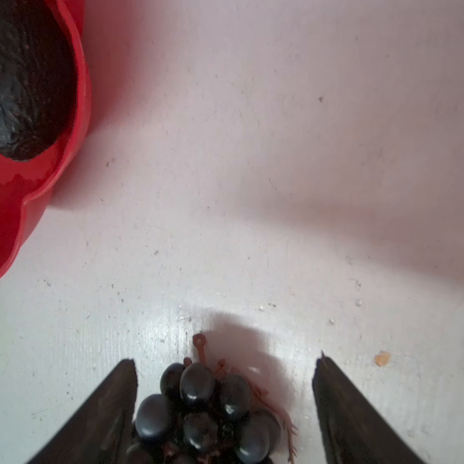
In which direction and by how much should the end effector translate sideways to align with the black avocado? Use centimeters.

Left by 11.2 cm.

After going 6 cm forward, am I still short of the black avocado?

Yes.

